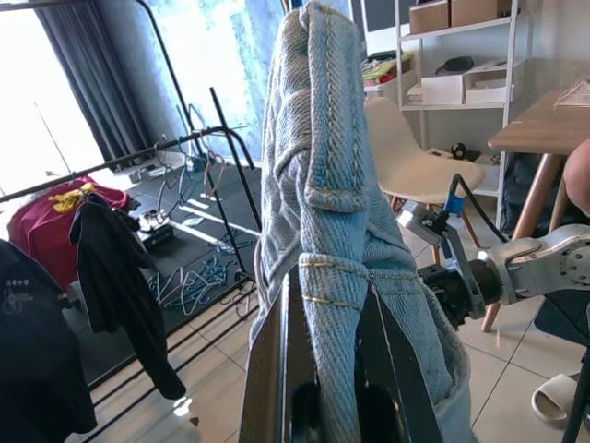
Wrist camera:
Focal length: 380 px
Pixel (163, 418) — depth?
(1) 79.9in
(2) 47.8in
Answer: 2
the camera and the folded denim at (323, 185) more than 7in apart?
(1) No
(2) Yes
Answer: 1
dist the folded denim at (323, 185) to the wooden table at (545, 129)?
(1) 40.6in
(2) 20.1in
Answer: 1
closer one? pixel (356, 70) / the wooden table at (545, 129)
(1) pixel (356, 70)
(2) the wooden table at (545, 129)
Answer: 1
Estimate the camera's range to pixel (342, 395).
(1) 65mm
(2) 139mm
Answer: 1
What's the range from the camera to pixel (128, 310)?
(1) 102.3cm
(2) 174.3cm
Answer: 1
